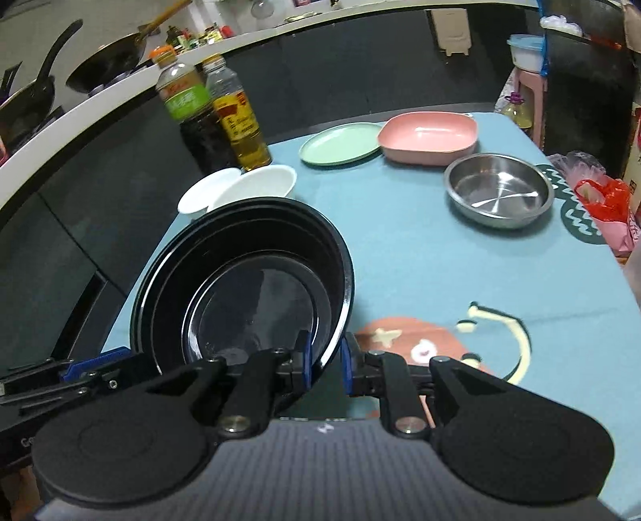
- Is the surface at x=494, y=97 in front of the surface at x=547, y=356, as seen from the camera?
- no
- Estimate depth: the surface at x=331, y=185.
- about 0.381 meters
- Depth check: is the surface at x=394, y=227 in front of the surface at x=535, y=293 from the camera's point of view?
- no
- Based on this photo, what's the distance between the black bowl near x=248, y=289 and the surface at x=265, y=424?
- about 0.164 meters
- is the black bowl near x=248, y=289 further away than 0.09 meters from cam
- yes
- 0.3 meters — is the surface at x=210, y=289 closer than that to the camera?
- yes
